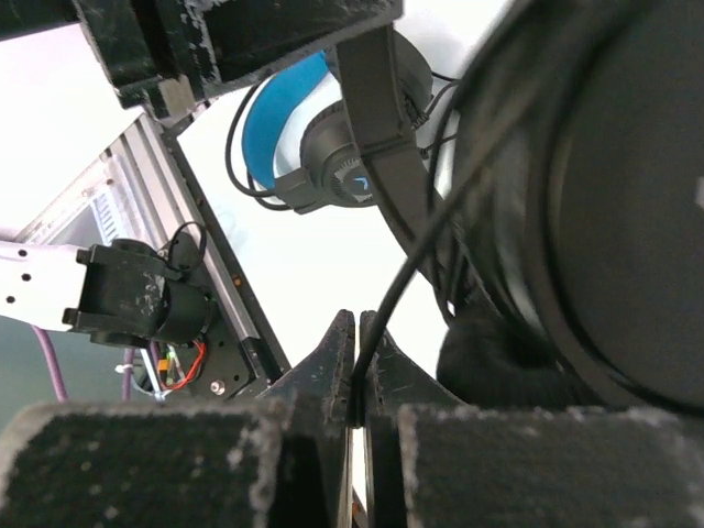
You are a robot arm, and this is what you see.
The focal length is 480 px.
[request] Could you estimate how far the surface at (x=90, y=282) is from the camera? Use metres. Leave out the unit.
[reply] 0.374
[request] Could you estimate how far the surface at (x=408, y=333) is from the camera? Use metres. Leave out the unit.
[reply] 0.408
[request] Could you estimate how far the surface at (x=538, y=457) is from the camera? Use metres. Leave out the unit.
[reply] 0.031
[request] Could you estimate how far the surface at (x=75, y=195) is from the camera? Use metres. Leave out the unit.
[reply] 0.658
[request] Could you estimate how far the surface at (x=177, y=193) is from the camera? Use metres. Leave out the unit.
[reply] 0.575
